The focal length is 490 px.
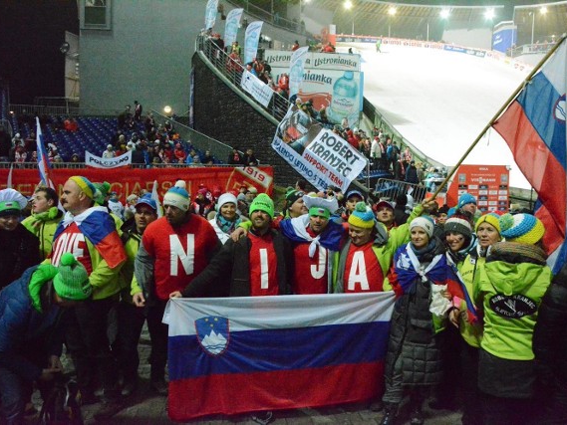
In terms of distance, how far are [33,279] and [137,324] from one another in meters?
1.81

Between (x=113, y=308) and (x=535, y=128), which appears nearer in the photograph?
(x=535, y=128)

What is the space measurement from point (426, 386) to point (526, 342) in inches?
47.8

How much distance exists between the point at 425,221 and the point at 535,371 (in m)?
1.42

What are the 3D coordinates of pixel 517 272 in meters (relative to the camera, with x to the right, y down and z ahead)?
(1.52, 0.39, 3.15)

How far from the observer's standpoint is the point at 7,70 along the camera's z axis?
28187 mm

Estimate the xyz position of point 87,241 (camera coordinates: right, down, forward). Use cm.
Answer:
(-173, 26, 436)

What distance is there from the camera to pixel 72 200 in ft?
14.2

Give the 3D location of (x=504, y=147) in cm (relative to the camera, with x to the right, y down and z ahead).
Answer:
(942, -276, 2068)

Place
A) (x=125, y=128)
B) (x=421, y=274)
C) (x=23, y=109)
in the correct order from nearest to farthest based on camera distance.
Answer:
1. (x=421, y=274)
2. (x=125, y=128)
3. (x=23, y=109)

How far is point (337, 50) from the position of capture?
1546 inches

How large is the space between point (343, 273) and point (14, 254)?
9.77 ft

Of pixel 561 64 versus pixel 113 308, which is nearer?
pixel 561 64

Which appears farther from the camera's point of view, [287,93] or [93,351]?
[287,93]

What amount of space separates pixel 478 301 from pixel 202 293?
231 cm

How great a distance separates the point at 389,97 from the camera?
27338mm

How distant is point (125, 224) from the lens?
507cm

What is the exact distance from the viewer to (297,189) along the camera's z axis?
30.3 ft

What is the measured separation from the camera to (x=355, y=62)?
20529 mm

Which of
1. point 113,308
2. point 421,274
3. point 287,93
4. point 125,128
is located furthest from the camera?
point 125,128

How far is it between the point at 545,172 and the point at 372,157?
12.9 meters

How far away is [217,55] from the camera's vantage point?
2170 cm

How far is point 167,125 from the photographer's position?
22910 millimetres
